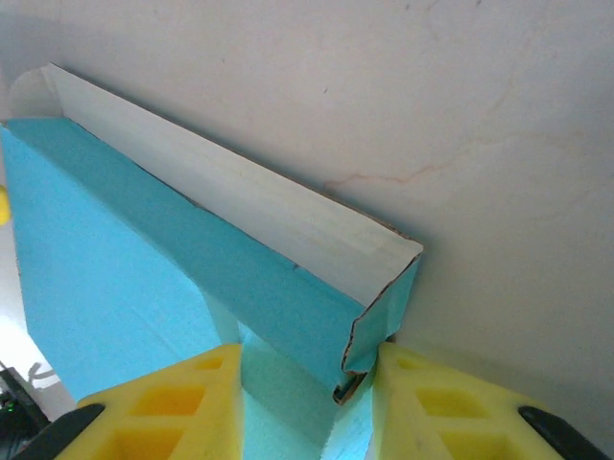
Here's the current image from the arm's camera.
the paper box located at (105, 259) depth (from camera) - 13.6 cm.
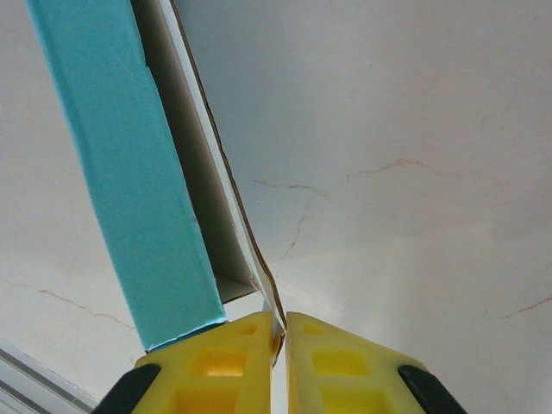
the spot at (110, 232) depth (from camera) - 9.3 cm.
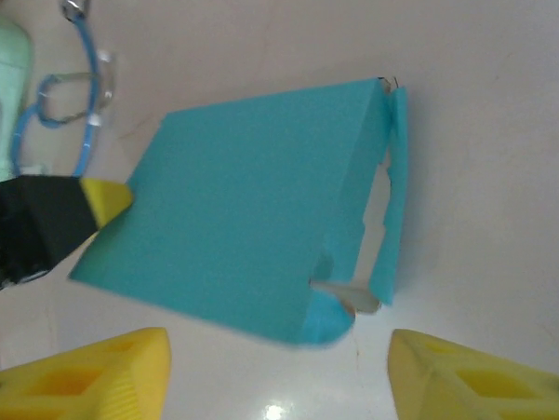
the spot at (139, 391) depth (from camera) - 7.5 cm.
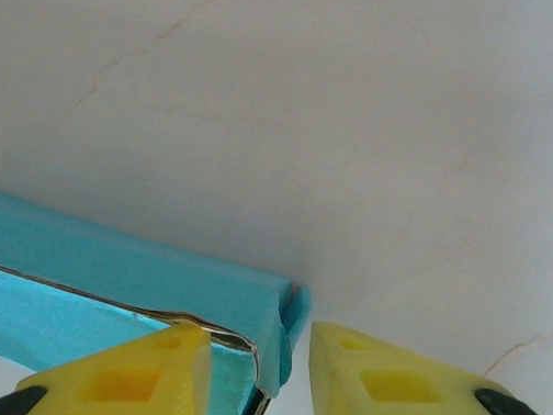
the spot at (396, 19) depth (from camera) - 23.6 cm.
